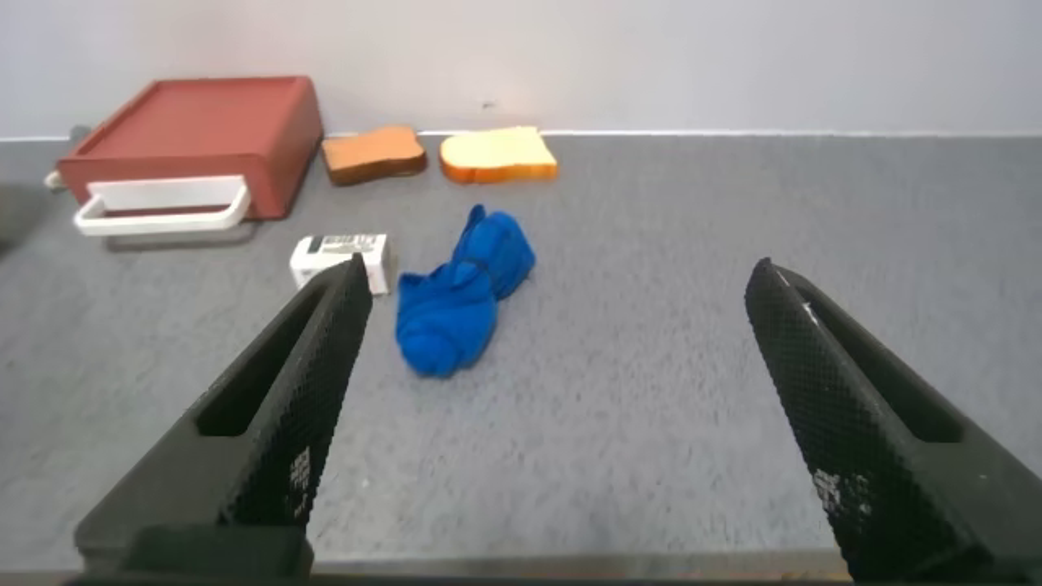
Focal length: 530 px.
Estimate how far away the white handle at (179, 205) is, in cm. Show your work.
Physical size ≈ 15.7 cm
Opposite edges: (78, 211), (250, 201)
Size in the image = √((250 - 78)² + (211 - 201)²) = 172 px
Depth = focal length × physical size / size in the image = 530 × 15.7 / 172 = 48.4 cm
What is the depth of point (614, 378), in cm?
40.5
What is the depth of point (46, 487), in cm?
33.9
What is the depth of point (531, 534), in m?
0.317
